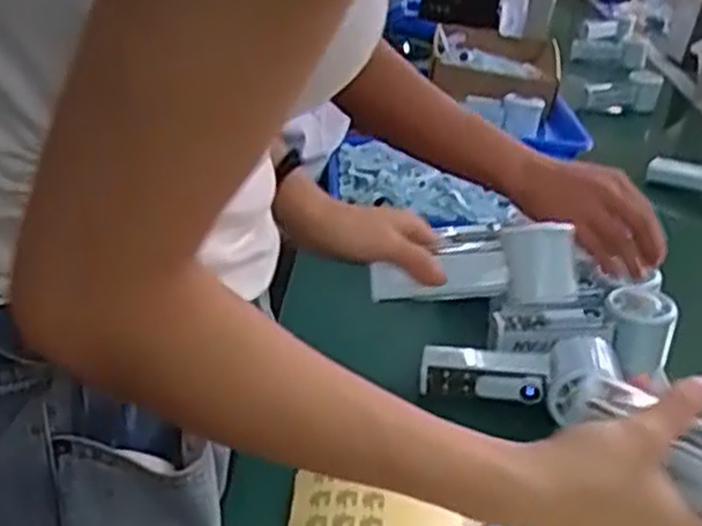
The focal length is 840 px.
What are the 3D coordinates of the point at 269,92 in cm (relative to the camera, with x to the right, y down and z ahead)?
(-2.9, -6.2, 30.4)

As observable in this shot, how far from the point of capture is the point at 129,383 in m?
0.343

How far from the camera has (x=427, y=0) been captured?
183.4 cm

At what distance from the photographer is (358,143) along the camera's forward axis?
1044mm

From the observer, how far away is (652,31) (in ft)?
7.017

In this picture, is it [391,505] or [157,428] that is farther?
[391,505]

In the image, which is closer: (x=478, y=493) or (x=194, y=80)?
(x=194, y=80)

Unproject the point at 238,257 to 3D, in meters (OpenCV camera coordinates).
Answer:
(-0.062, -0.003, 0.460)

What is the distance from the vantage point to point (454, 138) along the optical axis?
692 mm

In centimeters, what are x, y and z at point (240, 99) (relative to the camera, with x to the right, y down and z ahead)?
(-4.0, -5.9, 30.2)

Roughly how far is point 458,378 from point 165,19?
0.432m

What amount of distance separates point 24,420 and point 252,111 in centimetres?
20.1

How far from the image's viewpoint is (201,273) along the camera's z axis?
1.063 feet

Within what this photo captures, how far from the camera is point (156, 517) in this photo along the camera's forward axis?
0.422 meters

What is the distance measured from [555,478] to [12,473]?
0.847ft

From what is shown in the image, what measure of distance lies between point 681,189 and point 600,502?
84.9 cm

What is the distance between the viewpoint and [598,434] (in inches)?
14.56

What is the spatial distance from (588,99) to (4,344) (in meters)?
1.231

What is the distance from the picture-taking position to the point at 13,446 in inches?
15.92

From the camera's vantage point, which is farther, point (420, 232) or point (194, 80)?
point (420, 232)

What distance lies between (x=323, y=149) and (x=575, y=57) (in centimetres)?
98.3

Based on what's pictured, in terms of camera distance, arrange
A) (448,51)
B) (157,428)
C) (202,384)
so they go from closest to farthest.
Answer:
1. (202,384)
2. (157,428)
3. (448,51)

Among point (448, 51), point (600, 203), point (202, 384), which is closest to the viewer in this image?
point (202, 384)
